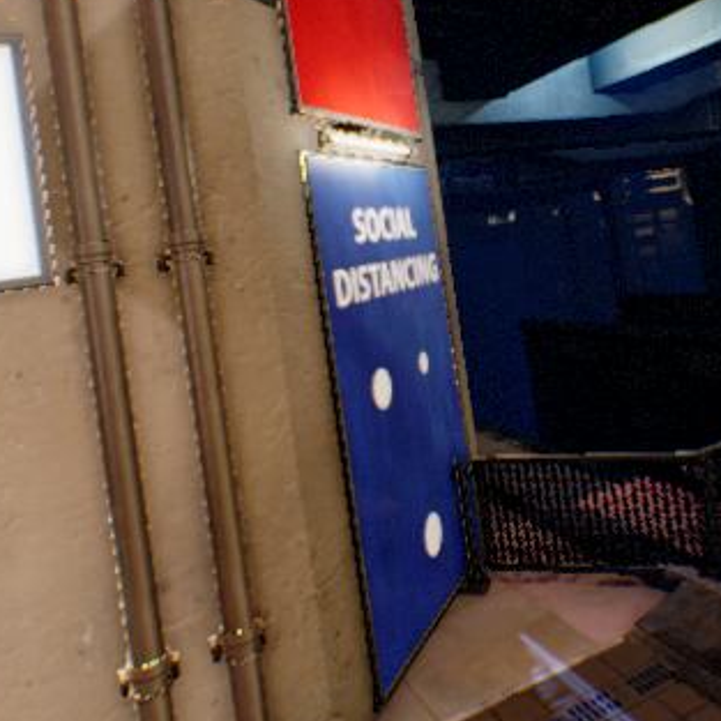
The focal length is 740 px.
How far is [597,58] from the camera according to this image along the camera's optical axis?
21.4m

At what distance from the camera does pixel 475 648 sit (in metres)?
7.10

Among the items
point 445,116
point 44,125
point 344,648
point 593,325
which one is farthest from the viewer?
point 593,325

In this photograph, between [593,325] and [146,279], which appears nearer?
[146,279]

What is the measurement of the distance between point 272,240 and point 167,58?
1.43m

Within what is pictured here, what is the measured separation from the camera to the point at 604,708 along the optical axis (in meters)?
5.87

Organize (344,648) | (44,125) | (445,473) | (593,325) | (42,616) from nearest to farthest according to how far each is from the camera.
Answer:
(44,125) < (42,616) < (344,648) < (445,473) < (593,325)

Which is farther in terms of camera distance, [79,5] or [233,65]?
[233,65]

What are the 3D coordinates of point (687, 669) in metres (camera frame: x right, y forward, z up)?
(2.61, 6.01, -2.38)

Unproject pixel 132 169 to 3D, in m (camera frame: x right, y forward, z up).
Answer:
(-1.49, 5.09, 1.32)

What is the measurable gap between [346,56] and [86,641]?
4860mm

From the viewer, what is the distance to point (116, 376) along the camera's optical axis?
191 inches

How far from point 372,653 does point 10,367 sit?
3451 millimetres

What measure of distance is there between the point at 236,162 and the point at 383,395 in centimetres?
251

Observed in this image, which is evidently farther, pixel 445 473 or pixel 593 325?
pixel 593 325

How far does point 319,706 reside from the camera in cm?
585

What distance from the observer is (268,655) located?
5.70 m

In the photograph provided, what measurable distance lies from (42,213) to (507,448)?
9534mm

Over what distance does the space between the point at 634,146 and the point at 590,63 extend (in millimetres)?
20759

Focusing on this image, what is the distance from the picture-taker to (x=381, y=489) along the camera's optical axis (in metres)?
6.62

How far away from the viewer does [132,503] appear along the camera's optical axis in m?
4.95

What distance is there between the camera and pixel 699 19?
1719 centimetres

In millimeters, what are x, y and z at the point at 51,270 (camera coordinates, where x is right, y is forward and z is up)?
(-1821, 4801, 597)
